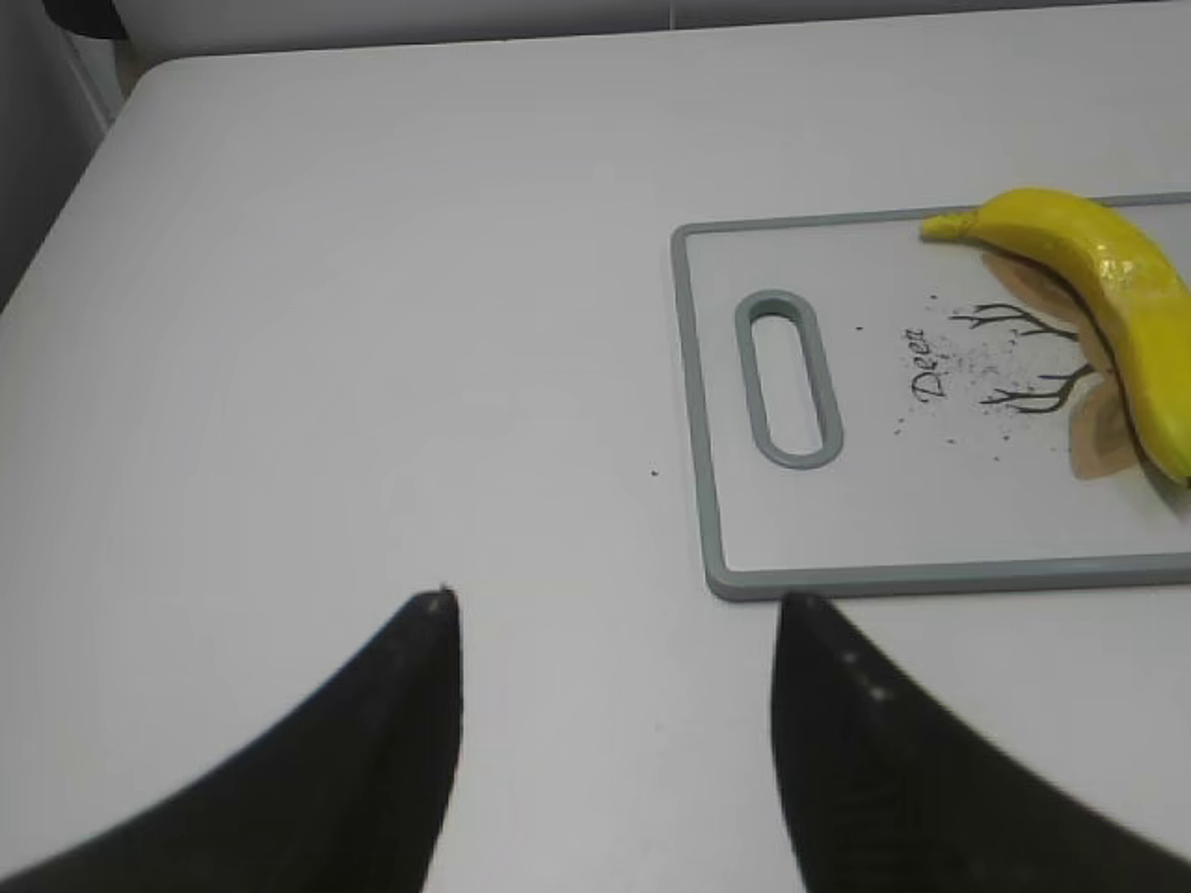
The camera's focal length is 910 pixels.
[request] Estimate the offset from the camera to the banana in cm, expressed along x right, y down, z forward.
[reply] [23.9, -5.5, 41.3]
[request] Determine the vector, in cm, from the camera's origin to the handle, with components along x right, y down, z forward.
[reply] [8.6, -5.9, 46.4]
